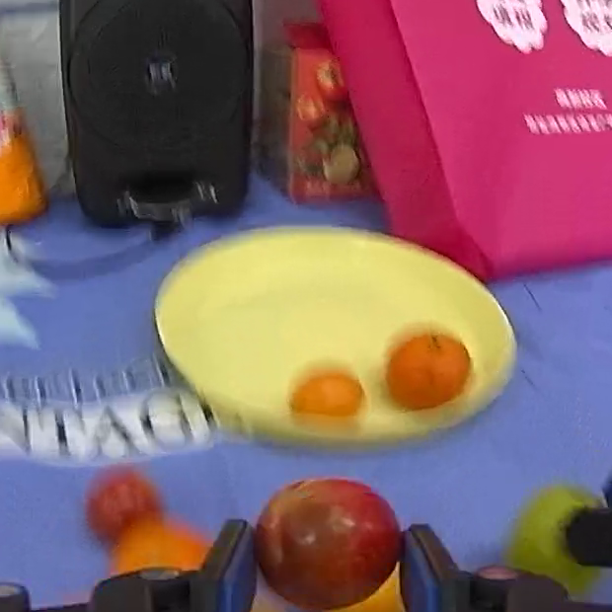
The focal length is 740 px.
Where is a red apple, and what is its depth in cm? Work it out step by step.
Position in the image: (328, 542)
Edges: (312, 479), (344, 607)
Size in pixels = sqrt((344 - 312)^2 + (607 - 479)^2) = 132 px
True size: about 2.7 cm
Distance = focal length * true size / size in pixels = 740 * 2.7 / 132 = 15.1 cm
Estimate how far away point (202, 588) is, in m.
0.113
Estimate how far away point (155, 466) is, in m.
0.308
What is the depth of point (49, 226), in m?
0.492
